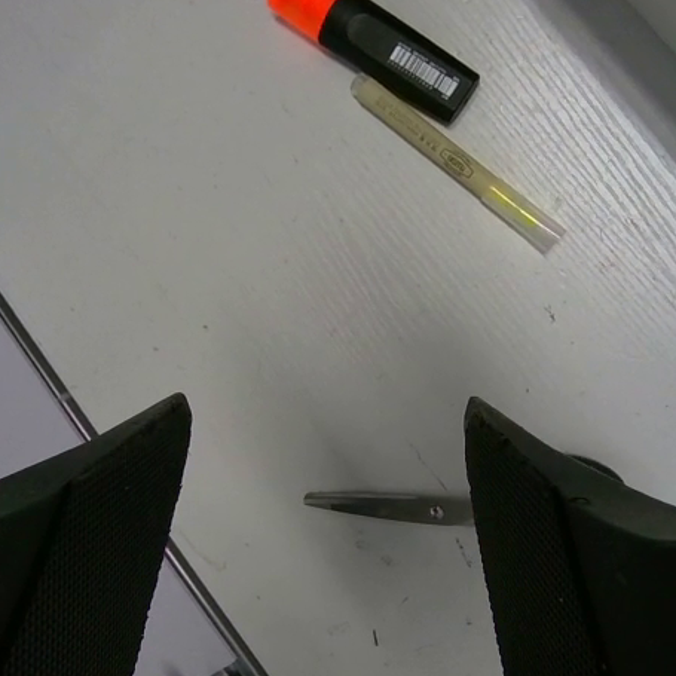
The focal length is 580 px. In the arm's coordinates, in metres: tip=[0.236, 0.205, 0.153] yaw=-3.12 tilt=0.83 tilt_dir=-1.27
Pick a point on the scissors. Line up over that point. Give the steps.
Scissors: pixel (390, 507)
Where the gripper would land: (421, 353)
Error right in the picture ≈ -0.015 m
Error up in the picture ≈ -0.080 m
Picture right, in the arm's axes = (cos(yaw), sin(yaw)) = (cos(-3.12), sin(-3.12)) = (-1.000, -0.022)
Picture up, in the arm's axes = (-sin(yaw), cos(yaw)) = (0.022, -1.000)
Move = error right * picture right + error up * picture up = -0.015 * (-1.000, -0.022) + (-0.080) * (0.022, -1.000) = (0.013, 0.080) m
Goal = tip + move = (0.236, 0.205) + (0.013, 0.080) = (0.249, 0.285) m
Distance to move = sqrt(0.013^2 + 0.080^2) = 0.081 m
Lined up already (within 0.02 m)? 0.081 >= 0.02, so no
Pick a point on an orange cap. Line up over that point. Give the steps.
Orange cap: pixel (300, 11)
Where the gripper would land: (421, 353)
Error right in the picture ≈ -0.055 m
Error up in the picture ≈ 0.157 m
Picture right, in the arm's axes = (cos(yaw), sin(yaw)) = (cos(-3.12), sin(-3.12)) = (-1.000, -0.022)
Picture up, in the arm's axes = (-sin(yaw), cos(yaw)) = (0.022, -1.000)
Move = error right * picture right + error up * picture up = -0.055 * (-1.000, -0.022) + 0.157 * (0.022, -1.000) = (0.058, -0.156) m
Goal = tip + move = (0.236, 0.205) + (0.058, -0.156) = (0.294, 0.049) m
Distance to move = sqrt(0.058^2 + (-0.156)^2) = 0.166 m
Lined up already (within 0.02 m)? 0.166 >= 0.02, so no
